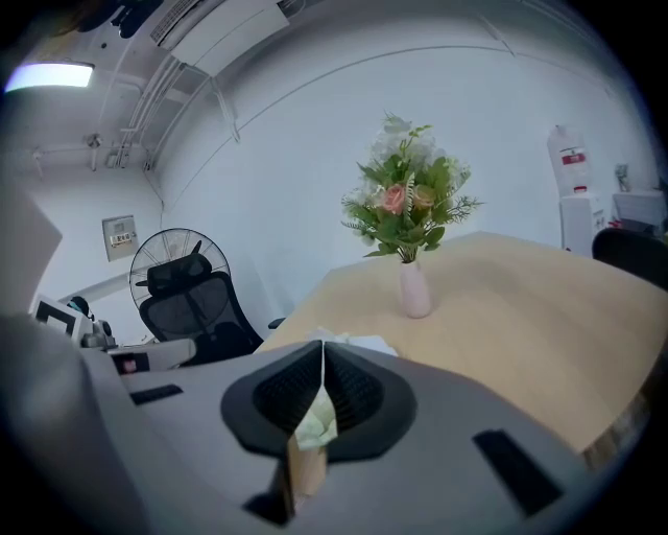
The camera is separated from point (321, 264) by 108 cm.
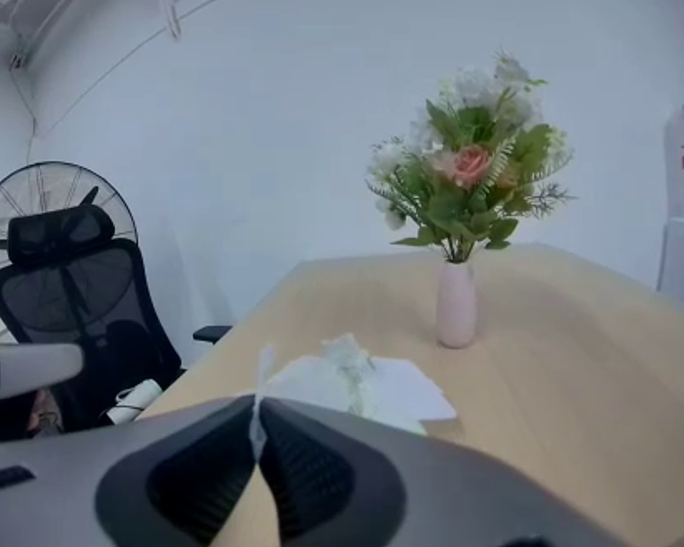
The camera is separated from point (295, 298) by 64 cm.
